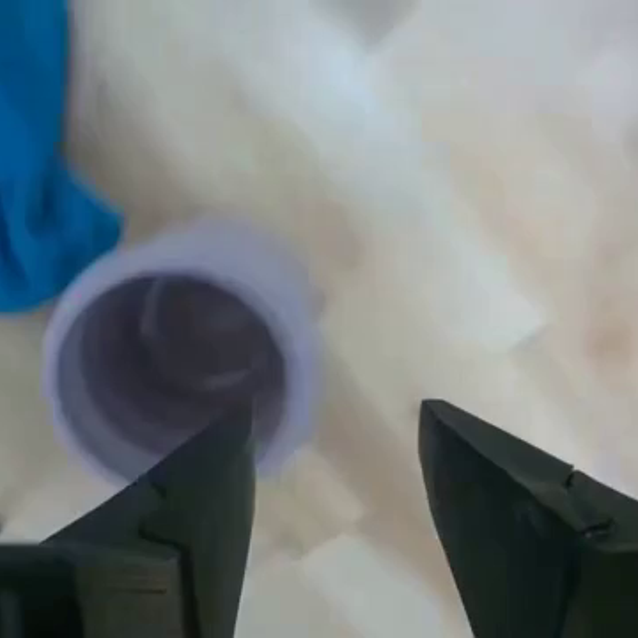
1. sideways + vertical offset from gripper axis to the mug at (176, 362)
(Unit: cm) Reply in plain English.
The sideways and vertical offset from the gripper's axis to the mug at (176, 362) is 6 cm left and 5 cm down.
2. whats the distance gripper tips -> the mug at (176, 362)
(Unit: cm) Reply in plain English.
Measured at the fingertips, my distance to the mug at (176, 362) is 15 cm.
